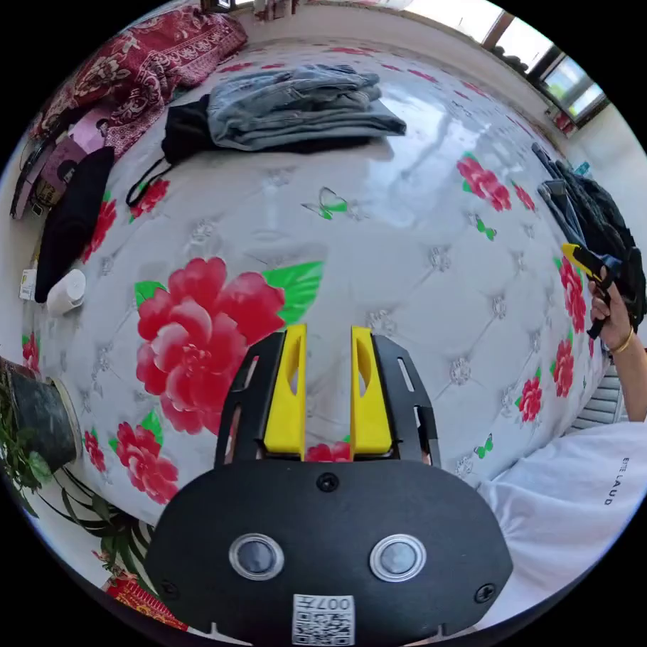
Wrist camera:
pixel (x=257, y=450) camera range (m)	0.058
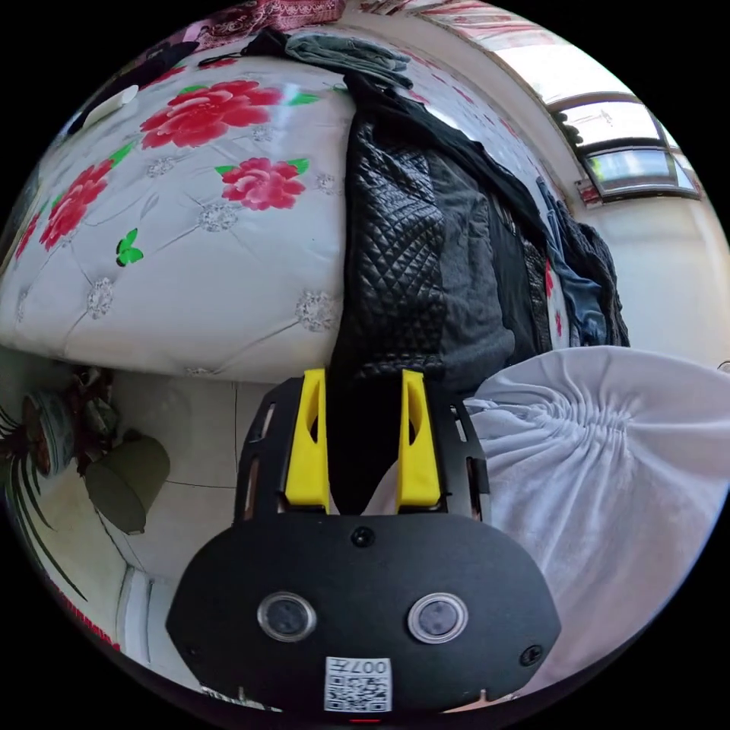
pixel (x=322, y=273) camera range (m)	0.171
